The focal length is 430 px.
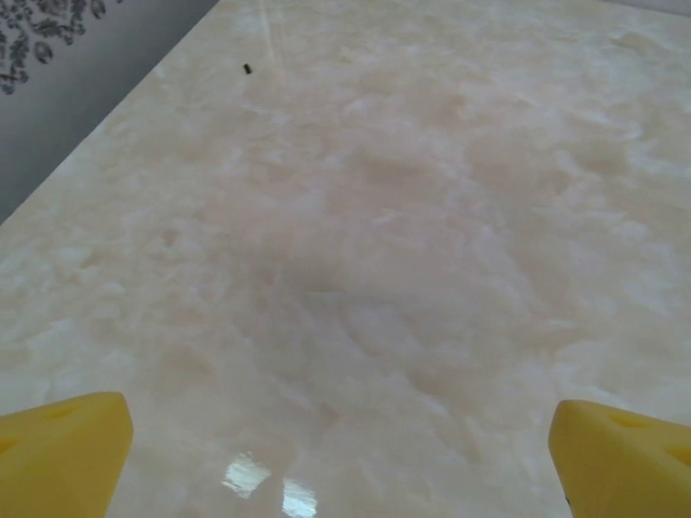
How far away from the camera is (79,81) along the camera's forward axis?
334mm

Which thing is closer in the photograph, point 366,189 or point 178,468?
point 178,468

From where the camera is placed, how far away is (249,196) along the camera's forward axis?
281 mm

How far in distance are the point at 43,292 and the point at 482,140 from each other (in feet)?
0.986

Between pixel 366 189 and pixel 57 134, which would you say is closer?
pixel 366 189

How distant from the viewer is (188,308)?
0.243 metres

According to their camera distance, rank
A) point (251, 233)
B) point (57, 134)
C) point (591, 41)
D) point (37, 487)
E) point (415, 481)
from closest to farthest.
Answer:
1. point (37, 487)
2. point (415, 481)
3. point (251, 233)
4. point (57, 134)
5. point (591, 41)

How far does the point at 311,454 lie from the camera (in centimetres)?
20.3

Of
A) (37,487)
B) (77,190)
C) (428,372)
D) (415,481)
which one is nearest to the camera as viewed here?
(37,487)

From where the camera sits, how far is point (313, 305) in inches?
9.51

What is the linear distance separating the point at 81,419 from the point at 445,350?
183 mm

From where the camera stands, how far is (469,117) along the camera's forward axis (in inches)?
12.30

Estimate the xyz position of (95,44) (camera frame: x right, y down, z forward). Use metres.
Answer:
(-0.199, -0.178, 0.344)

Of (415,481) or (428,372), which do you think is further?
(428,372)

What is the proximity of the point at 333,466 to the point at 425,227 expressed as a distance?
14.7 centimetres

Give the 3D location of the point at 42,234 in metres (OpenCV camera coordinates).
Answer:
(-0.190, -0.018, 0.270)

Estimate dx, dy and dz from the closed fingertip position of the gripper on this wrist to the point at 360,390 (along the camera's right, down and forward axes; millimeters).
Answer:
(10, 31, 124)

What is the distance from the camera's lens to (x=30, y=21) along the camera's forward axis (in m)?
0.302

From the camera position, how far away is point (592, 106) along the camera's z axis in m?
0.316

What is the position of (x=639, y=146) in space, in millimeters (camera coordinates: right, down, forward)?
(212, -82, 295)

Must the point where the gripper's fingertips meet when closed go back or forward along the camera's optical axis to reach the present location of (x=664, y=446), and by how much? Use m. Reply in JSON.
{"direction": "back", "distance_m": 0.024}

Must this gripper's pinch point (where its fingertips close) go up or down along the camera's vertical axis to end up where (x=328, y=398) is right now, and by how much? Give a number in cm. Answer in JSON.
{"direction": "down", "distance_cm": 3.5}

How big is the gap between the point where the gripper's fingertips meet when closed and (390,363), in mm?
135

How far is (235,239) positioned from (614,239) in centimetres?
23.3

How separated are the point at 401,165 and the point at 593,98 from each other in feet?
0.541

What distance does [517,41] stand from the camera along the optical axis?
357mm

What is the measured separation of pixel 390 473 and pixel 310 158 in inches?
7.98
